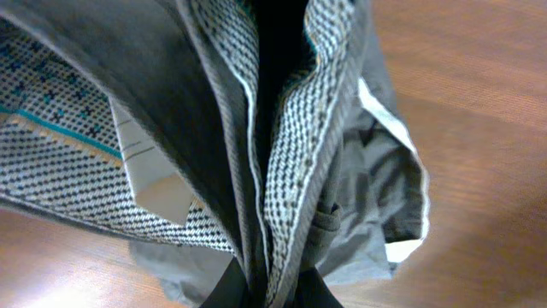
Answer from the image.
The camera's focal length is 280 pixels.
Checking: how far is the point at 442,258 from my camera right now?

The point at 442,258 sits about 31.4 cm away.

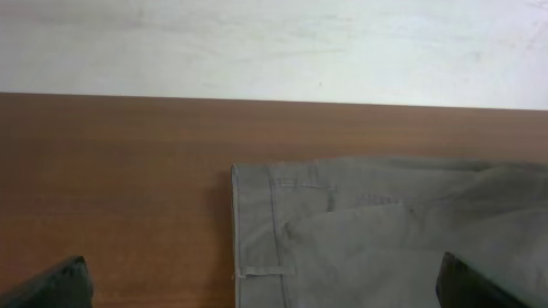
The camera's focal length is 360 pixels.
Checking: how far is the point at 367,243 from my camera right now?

The point at 367,243 sits about 35.1 cm away.

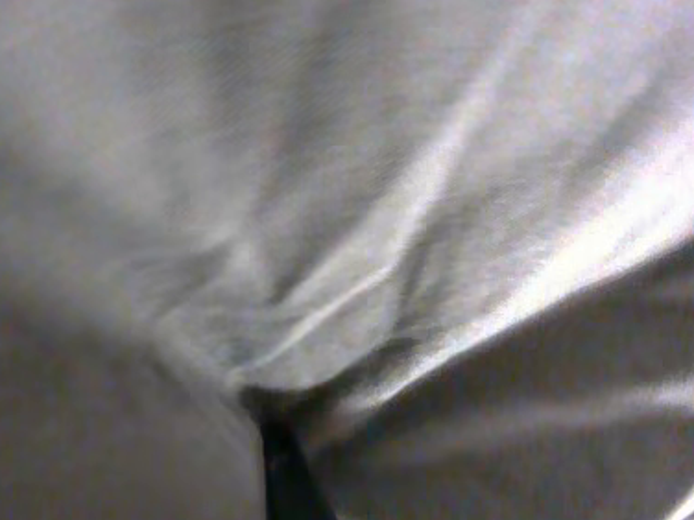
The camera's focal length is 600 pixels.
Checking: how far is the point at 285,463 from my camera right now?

The point at 285,463 sits about 7.9 cm away.

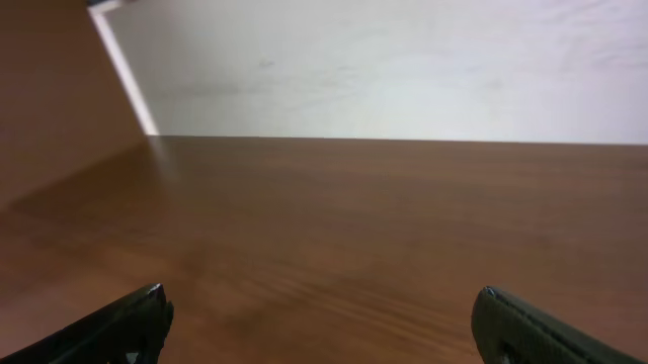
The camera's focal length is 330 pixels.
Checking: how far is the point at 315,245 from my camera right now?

The point at 315,245 sits about 41.0 cm away.

